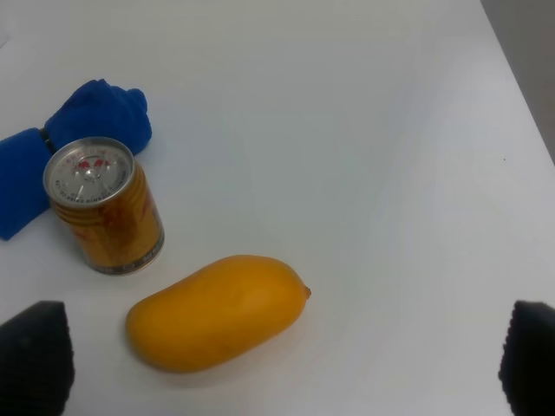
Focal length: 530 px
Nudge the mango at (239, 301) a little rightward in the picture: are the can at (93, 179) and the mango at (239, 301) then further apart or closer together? Further apart
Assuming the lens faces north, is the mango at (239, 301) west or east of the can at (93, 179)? East
